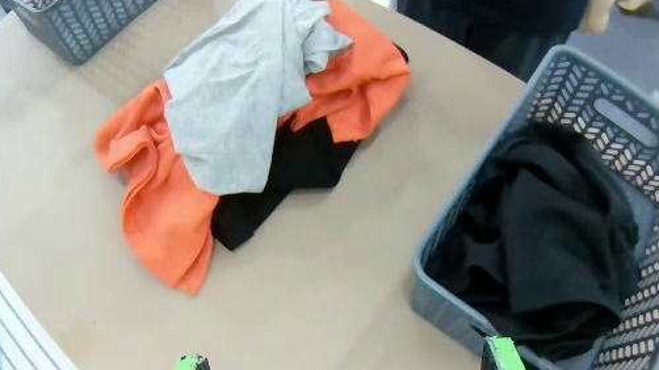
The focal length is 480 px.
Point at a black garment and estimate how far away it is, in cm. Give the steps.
Location: (309, 162)
Edges: (228, 249), (330, 130)
Size in the image = √((330 − 228)² + (249 − 130)²) = 157 px
Real size ≈ 16.2 cm
Depth = focal length × real size ÷ size in the image = 480 × 16.2 ÷ 157 = 49.5 cm
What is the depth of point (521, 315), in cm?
32.3
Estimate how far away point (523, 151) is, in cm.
37.3
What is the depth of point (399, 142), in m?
0.54
